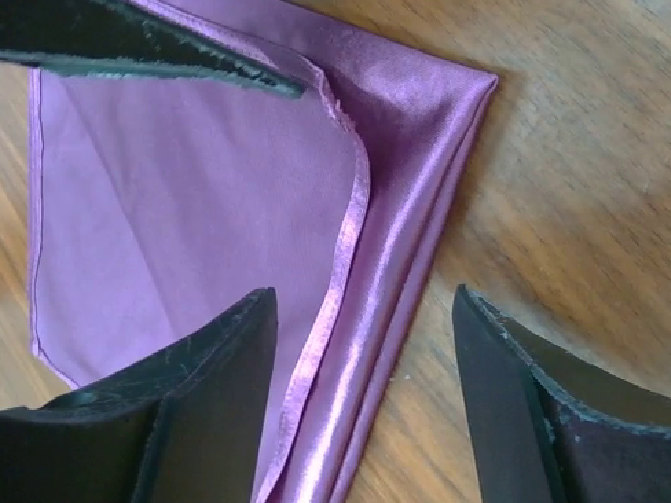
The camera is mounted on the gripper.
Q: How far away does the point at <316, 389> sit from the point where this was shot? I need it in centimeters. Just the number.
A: 21.3
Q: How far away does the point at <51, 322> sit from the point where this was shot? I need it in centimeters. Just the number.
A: 33.7
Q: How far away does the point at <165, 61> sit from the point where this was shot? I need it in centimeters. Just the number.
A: 13.0
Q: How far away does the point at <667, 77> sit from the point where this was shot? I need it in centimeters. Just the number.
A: 12.6
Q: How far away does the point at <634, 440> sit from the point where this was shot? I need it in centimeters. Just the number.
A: 4.8
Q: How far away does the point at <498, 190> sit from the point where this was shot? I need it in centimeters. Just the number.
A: 15.9
